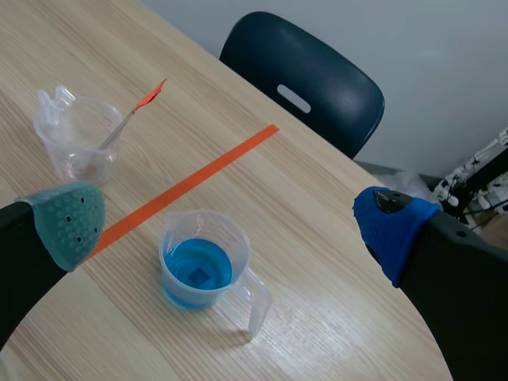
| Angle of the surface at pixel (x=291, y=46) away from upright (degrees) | 47 |
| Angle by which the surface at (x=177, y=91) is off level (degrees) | 0 |
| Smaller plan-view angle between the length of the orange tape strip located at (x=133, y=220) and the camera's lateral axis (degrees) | 50 |
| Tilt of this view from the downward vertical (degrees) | 41 |
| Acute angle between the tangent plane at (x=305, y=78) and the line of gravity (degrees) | 21 |
